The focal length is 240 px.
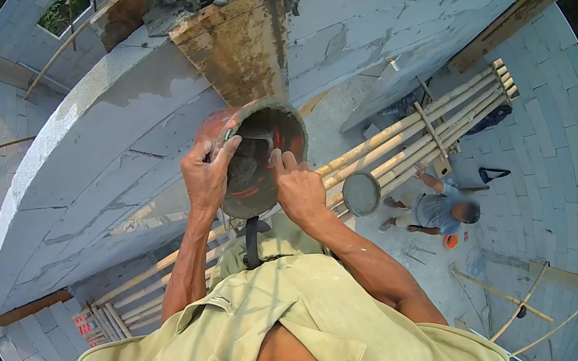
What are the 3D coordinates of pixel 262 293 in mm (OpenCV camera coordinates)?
(-34, 152, 294)

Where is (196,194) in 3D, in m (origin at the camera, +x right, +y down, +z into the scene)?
(-0.139, 0.020, 0.342)

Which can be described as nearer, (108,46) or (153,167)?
(108,46)

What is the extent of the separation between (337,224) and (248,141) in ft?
1.003

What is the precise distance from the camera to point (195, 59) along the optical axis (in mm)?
317

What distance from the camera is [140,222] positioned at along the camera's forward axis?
1.349 metres

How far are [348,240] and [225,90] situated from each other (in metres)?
0.383

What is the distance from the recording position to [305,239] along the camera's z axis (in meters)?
0.505

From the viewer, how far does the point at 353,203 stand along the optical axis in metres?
1.290

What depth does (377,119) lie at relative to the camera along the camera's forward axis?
2.985 metres

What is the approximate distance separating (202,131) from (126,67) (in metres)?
0.200

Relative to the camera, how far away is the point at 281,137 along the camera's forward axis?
547mm

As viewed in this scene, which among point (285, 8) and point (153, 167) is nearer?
point (285, 8)

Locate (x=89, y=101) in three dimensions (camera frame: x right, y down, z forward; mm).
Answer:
(-305, -129, 256)

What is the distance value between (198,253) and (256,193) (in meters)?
0.218

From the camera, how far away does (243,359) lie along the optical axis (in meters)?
0.166

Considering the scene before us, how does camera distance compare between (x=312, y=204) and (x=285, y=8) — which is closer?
(x=285, y=8)

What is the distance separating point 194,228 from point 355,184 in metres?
1.072

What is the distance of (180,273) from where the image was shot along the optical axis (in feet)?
1.131

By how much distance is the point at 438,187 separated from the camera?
5.231 feet

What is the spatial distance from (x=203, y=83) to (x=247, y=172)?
9.20 inches
